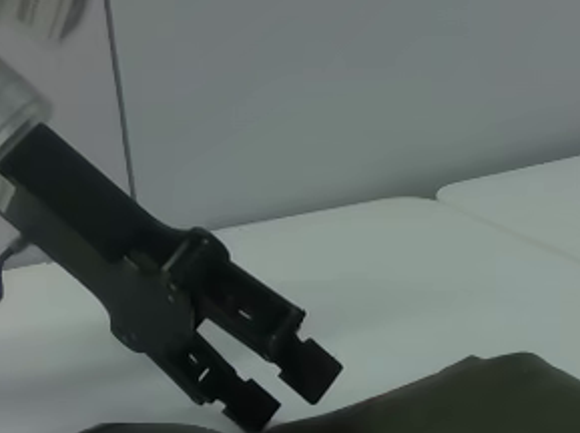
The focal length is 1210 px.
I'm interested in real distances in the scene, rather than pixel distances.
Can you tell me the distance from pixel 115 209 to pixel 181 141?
0.314 m

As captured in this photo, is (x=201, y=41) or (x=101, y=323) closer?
(x=101, y=323)

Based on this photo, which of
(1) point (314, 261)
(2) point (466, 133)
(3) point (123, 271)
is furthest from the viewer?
(2) point (466, 133)

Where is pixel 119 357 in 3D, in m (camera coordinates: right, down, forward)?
(-0.087, 0.072, 0.619)

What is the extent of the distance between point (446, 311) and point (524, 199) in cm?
21.2

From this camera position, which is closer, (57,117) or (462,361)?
(462,361)

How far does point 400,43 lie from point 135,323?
16.27 inches

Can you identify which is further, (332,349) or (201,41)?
(201,41)

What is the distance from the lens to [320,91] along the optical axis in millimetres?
836

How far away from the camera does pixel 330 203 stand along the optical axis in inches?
33.83

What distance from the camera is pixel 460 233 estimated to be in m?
0.773

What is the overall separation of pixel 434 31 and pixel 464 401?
40.2 centimetres

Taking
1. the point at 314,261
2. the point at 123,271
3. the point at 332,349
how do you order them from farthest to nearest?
the point at 314,261 → the point at 332,349 → the point at 123,271

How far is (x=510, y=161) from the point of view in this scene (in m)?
0.917

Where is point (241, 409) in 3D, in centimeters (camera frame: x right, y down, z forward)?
(-2.1, 8.3, 51.8)

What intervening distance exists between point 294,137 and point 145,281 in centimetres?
36.6

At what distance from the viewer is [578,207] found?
0.804 meters

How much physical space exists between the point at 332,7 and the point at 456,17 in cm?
9.8

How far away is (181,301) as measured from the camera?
0.486 m

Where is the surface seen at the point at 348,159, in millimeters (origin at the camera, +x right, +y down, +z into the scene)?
(41, -40, 859)

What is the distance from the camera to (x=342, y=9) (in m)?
0.825

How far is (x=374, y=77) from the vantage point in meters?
0.850

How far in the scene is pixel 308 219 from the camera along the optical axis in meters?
0.832
